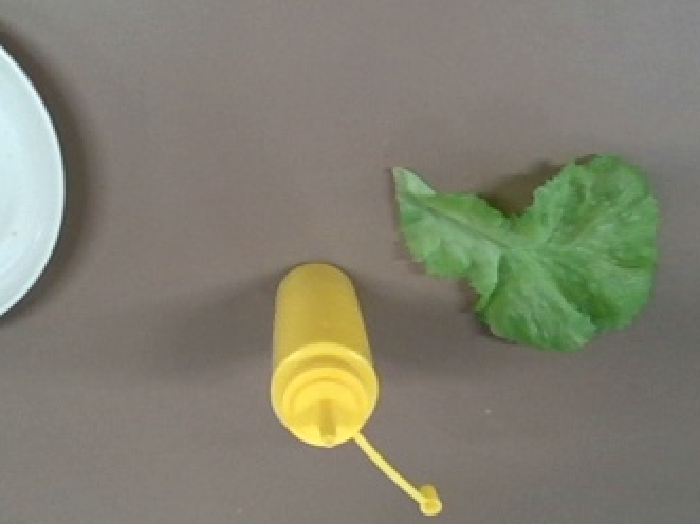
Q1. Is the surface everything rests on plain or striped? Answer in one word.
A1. Plain

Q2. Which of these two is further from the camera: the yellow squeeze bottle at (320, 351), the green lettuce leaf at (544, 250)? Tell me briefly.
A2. The green lettuce leaf is the more distant one.

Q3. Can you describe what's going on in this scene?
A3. A yellow squeeze bottle with its cap hanging open on a strap sits on a plain brownish-grey surface. A green lettuce leaf lies to its right, and part of a white plate shows at the left edge.

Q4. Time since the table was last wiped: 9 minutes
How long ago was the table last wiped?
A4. The table was last wiped 9 minutes ago.

